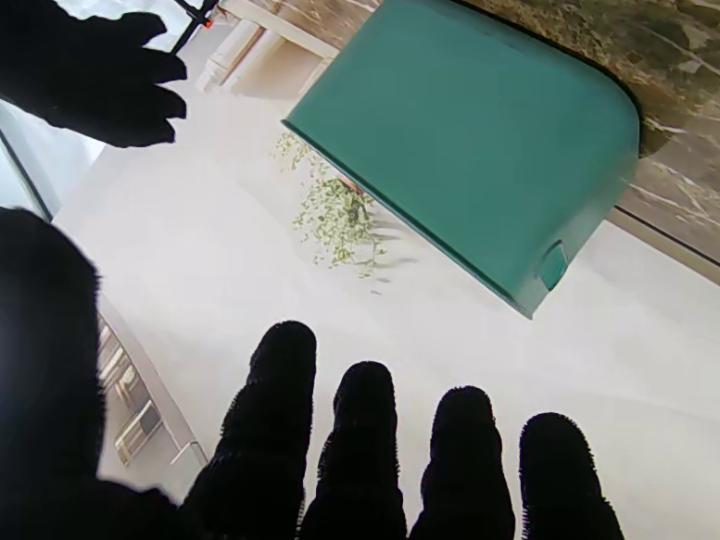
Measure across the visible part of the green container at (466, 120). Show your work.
Physical span ~ 14.3 cm
Edge pixels: (406, 220), (545, 43)
Span in the image = sqrt((545 - 406)**2 + (220 - 43)**2) = 225 px
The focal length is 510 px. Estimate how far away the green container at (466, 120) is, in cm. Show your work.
Depth = focal length * physical span / span in the image = 510 * 14.3 / 225 = 32.4 cm
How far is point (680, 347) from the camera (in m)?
0.529
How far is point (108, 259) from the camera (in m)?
1.067
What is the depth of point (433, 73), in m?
0.354
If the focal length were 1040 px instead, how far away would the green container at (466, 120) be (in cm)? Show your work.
Depth = focal length * physical span / span in the image = 1040 * 14.3 / 225 = 66.1 cm
